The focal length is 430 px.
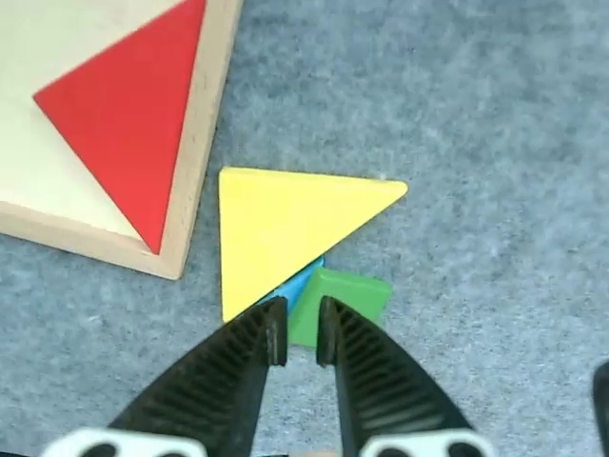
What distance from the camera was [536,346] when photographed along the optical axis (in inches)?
7.55

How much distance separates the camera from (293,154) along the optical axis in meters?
0.157

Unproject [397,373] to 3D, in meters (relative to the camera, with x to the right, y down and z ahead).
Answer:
(0.018, 0.031, 0.093)

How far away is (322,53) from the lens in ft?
0.462

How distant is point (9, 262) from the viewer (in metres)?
0.182

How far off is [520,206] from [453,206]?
0.025 m

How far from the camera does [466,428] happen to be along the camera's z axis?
0.256 ft

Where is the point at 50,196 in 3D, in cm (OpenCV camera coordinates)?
(-10.3, -1.3, 16.7)

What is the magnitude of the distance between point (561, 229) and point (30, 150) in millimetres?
201

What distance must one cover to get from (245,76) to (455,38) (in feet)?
0.227

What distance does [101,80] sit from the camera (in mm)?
138

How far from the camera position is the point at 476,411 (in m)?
0.211

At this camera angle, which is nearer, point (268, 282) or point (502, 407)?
point (268, 282)

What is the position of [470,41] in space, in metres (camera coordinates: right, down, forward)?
(0.049, -0.060, 0.138)

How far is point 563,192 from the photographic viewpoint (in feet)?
0.519

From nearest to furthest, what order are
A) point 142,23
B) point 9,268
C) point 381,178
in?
point 142,23 → point 381,178 → point 9,268

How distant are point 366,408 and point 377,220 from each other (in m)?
0.093

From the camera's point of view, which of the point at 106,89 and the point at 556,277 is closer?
the point at 106,89

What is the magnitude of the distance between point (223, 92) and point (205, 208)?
0.149 ft

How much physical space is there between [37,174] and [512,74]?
17.4cm

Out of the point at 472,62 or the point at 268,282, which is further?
the point at 268,282

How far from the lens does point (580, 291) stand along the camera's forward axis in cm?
17.8

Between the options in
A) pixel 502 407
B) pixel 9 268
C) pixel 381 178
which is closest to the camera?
pixel 381 178
